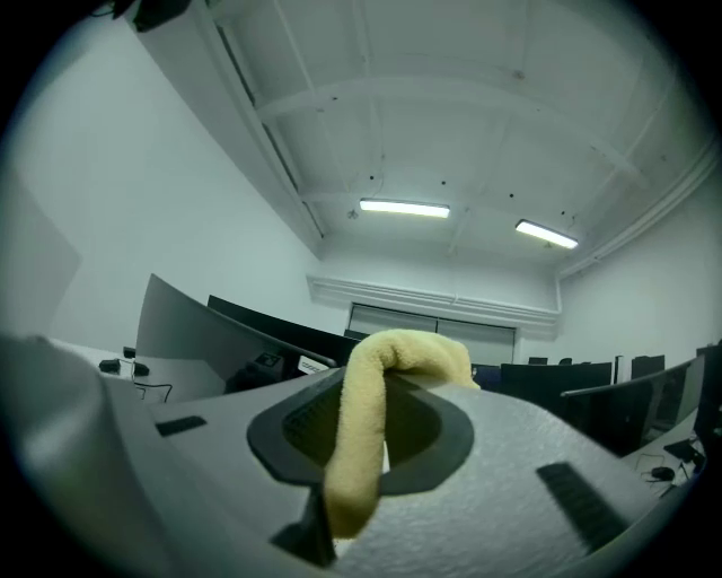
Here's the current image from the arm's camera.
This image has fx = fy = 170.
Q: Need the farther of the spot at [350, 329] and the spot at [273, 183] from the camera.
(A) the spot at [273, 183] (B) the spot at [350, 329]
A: B
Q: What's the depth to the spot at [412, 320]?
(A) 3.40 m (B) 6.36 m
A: A
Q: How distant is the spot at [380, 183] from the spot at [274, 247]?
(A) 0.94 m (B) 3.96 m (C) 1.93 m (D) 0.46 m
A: C
